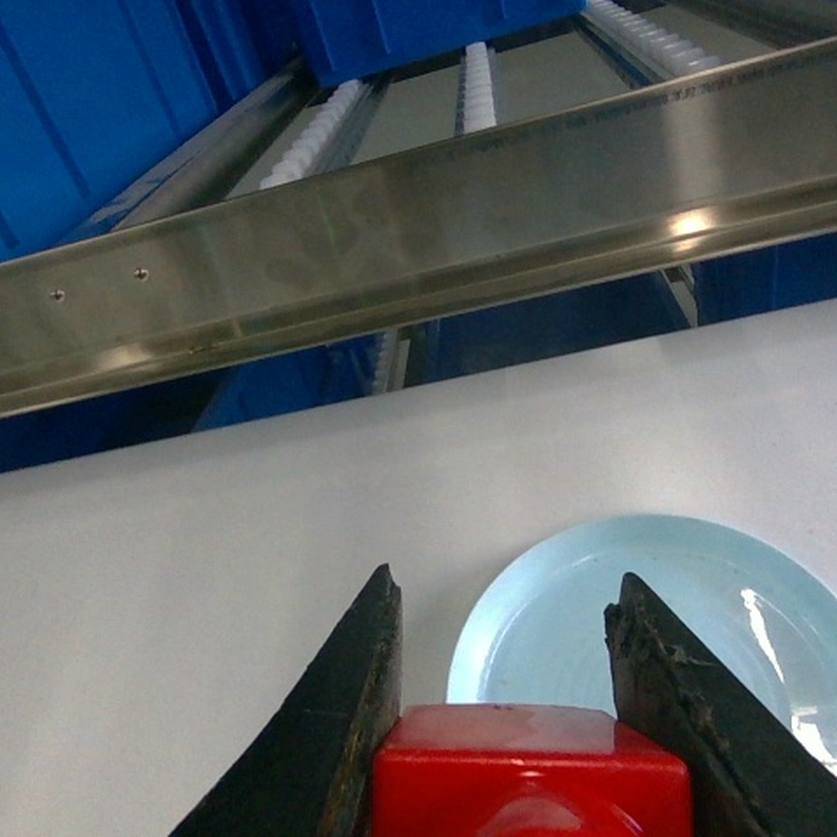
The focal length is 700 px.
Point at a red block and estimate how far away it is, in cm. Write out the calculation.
Pixel: (532, 775)
Edges: (374, 770), (687, 770)
Size in pixels = 687 - 374 = 313 px
Physical size: about 3.3 cm
Depth = focal length * physical size / size in pixels = 700 * 3.3 / 313 = 7.4 cm
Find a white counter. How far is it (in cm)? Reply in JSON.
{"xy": [133, 578], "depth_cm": 45.4}
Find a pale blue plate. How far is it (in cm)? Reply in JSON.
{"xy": [728, 602], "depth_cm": 33.6}
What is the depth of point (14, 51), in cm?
45.3
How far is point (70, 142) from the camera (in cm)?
49.7
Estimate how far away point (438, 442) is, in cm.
47.0
